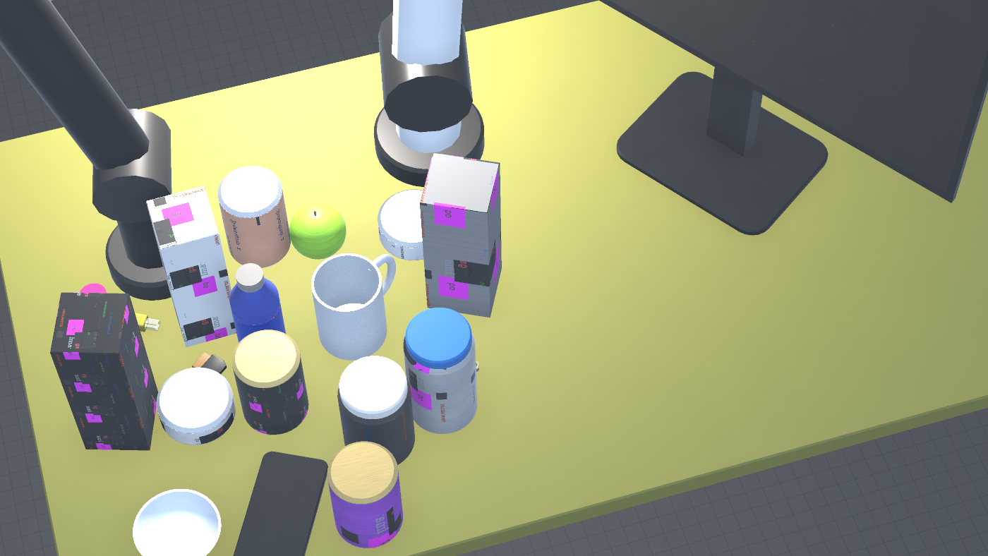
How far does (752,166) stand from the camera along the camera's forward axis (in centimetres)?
241.2

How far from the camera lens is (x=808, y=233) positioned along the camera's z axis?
2.367 meters

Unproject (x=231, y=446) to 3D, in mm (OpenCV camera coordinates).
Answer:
(-293, 188, 2213)

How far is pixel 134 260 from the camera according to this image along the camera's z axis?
7.554 ft

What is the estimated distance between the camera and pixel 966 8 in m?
1.977

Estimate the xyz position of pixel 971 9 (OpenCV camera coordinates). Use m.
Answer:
(0.474, -0.267, 1.974)

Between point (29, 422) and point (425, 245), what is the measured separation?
45.60 inches

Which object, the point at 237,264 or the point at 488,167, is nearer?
the point at 488,167

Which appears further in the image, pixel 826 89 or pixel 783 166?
pixel 783 166

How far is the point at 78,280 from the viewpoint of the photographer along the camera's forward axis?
2.342 m

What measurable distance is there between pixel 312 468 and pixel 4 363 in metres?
1.162

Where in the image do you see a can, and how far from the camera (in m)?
[270, 382], 2.131 m

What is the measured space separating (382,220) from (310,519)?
38.7cm

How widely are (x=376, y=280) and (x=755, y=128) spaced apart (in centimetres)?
50.9

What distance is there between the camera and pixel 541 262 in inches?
92.47

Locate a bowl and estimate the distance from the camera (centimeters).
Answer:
[177, 525], 215.4 centimeters

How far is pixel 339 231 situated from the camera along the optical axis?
2.322 meters

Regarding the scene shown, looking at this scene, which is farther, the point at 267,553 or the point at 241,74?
the point at 241,74

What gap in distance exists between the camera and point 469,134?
2414 millimetres
